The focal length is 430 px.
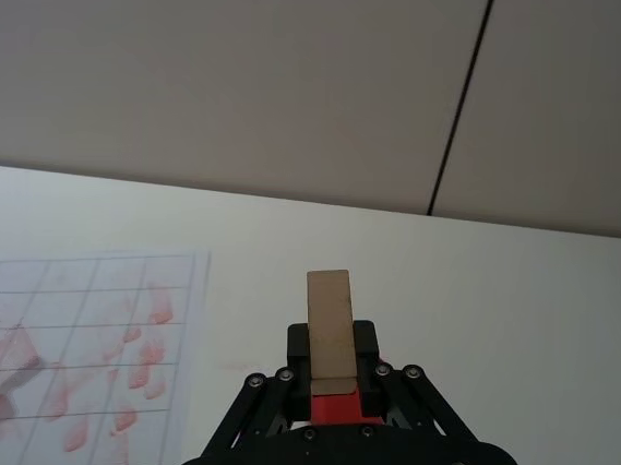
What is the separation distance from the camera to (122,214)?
0.38 metres

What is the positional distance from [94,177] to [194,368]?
0.25 meters

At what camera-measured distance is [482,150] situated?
34.8 cm

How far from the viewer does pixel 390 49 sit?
12.12 inches

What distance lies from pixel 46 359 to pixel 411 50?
335 mm

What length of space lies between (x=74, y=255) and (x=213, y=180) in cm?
13.8

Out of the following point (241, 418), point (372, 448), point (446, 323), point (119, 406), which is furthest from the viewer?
point (446, 323)

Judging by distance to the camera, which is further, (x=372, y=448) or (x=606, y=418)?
(x=606, y=418)

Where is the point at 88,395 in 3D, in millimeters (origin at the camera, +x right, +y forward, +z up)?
(-144, 283, -106)

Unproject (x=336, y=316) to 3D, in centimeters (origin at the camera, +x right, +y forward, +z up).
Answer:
(1.0, 16.9, -3.3)

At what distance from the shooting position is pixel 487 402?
288mm

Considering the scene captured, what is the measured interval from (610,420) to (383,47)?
0.30 meters

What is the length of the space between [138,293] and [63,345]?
0.194ft

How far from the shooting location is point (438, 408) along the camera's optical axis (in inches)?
5.12

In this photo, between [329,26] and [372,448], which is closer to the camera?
[372,448]

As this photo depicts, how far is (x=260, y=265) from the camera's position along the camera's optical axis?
351 millimetres

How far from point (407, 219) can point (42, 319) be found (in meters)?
0.30

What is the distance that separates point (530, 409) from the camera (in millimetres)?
285

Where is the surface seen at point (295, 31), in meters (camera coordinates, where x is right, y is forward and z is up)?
(-0.011, 0.311, 0.148)

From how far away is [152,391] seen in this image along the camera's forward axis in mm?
286

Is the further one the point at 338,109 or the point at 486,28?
the point at 338,109

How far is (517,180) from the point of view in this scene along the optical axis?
36.2cm

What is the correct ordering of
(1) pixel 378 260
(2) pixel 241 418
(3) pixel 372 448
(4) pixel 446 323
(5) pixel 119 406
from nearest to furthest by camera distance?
1. (3) pixel 372 448
2. (2) pixel 241 418
3. (5) pixel 119 406
4. (4) pixel 446 323
5. (1) pixel 378 260
